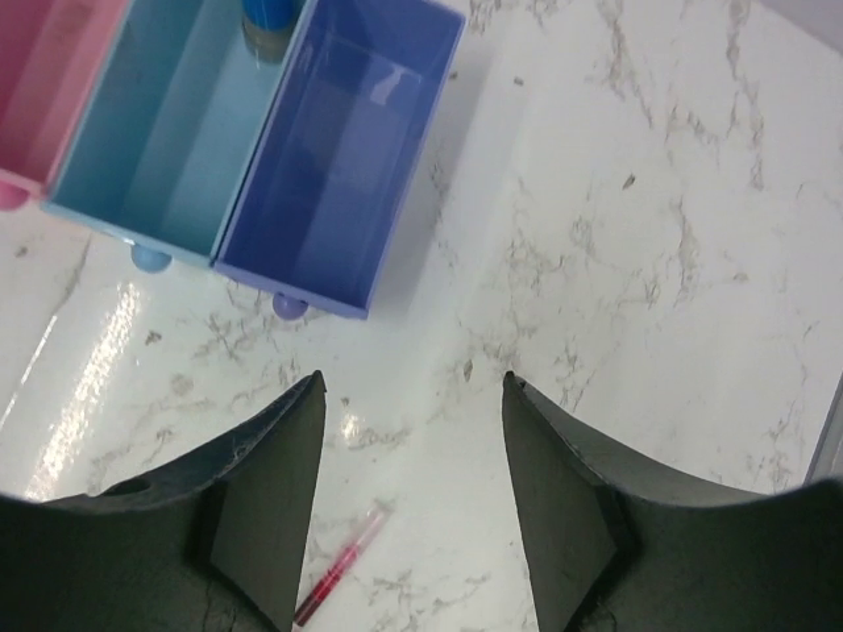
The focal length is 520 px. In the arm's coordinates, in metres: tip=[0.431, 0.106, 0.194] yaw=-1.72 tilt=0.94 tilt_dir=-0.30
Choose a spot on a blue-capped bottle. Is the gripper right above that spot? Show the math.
Blue-capped bottle: at (268, 19)
Spot straight below the gripper: (358, 367)
Error right in the image ≈ -0.053 m
Error up in the image ≈ 0.186 m
Image right, in the arm's axes = (cos(yaw), sin(yaw)) = (cos(-1.72), sin(-1.72)) = (-0.149, -0.989)
Image up, in the arm's axes = (-sin(yaw), cos(yaw)) = (0.989, -0.149)
Move = error right * image right + error up * image up = -0.053 * (-0.149, -0.989) + 0.186 * (0.989, -0.149) = (0.192, 0.025) m
New position = tip + move = (0.431, 0.106) + (0.192, 0.025) = (0.623, 0.131) m
Length of the move = sqrt(0.192^2 + 0.025^2) = 0.194 m
Lined up (within 0.02 m)? 0.194 >= 0.02, so no
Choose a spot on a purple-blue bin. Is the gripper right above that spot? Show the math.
Purple-blue bin: at (326, 184)
Spot straight below the gripper: (358, 367)
Error right in the image ≈ -0.021 m
Error up in the image ≈ 0.112 m
Image right, in the arm's axes = (cos(yaw), sin(yaw)) = (cos(-1.72), sin(-1.72)) = (-0.149, -0.989)
Image up, in the arm's axes = (-sin(yaw), cos(yaw)) = (0.989, -0.149)
Move = error right * image right + error up * image up = -0.021 * (-0.149, -0.989) + 0.112 * (0.989, -0.149) = (0.114, 0.004) m
New position = tip + move = (0.431, 0.106) + (0.114, 0.004) = (0.545, 0.110) m
Length of the move = sqrt(0.114^2 + 0.004^2) = 0.114 m
Lined up (within 0.02 m)? 0.114 >= 0.02, so no
